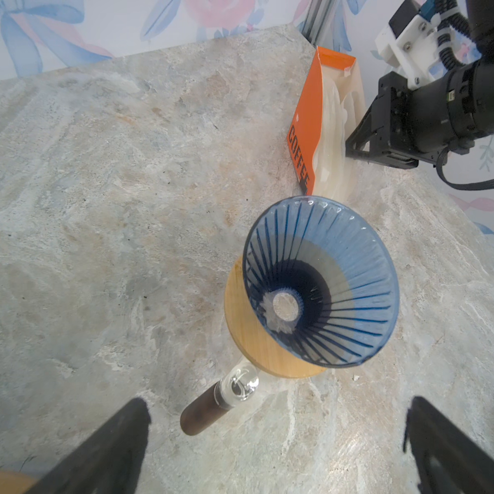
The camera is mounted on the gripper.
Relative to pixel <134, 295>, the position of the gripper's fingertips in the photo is lower.
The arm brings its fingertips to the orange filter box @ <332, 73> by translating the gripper 0.072 meters to the right, 0.120 meters up and 0.337 meters forward.
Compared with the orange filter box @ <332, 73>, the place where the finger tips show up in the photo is lower.
